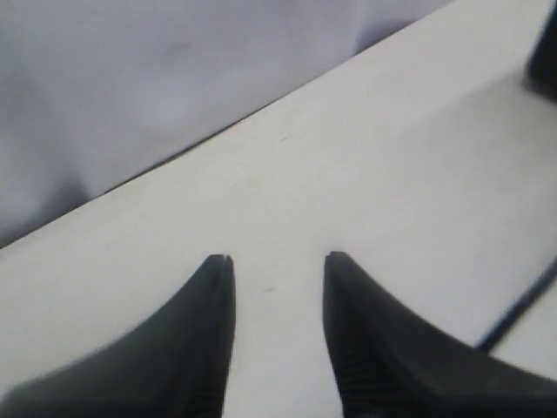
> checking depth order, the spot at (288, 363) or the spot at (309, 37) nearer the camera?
the spot at (288, 363)
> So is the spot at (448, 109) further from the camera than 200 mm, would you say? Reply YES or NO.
YES
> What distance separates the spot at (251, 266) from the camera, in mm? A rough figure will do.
304 mm
